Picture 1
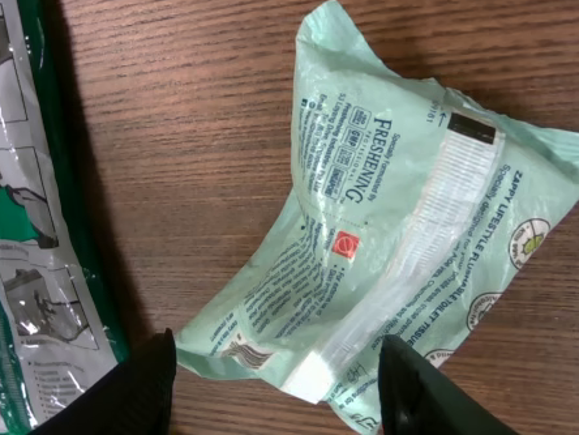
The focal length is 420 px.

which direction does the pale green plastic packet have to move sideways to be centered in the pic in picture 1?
left
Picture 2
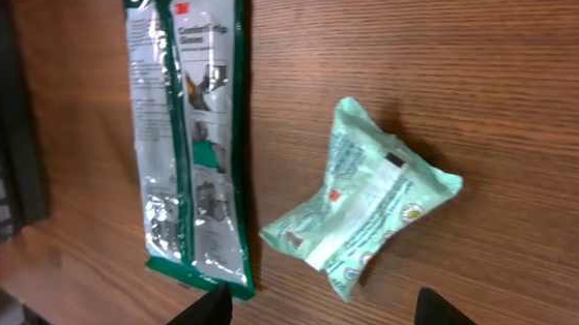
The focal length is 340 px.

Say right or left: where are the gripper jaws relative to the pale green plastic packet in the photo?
left
